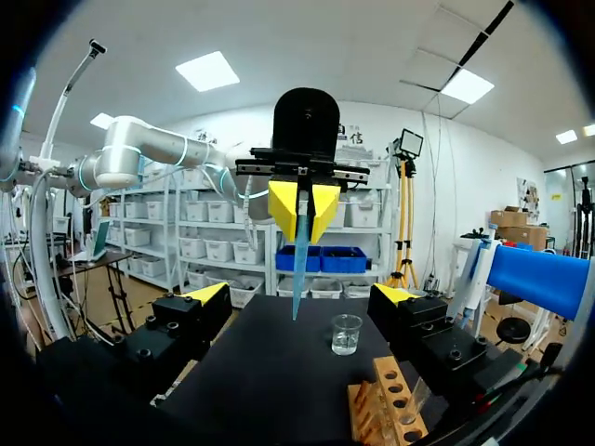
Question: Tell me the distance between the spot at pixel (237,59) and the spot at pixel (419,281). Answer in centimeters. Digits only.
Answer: 342.9

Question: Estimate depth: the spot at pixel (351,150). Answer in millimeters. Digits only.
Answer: 2300

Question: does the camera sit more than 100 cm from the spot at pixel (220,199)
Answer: Yes

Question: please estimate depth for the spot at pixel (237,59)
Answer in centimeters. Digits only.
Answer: 146.6

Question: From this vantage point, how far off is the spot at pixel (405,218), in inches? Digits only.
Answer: 85.3

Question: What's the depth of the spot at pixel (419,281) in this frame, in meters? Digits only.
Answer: 2.183

